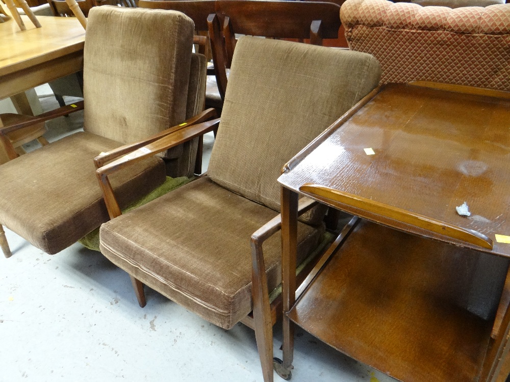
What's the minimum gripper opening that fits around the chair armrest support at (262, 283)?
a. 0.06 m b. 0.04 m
b.
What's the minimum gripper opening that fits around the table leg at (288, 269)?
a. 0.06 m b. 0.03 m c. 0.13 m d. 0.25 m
b.
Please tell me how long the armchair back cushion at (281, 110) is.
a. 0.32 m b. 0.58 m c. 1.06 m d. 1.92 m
b.
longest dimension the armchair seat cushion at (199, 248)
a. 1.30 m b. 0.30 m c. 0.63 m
c.
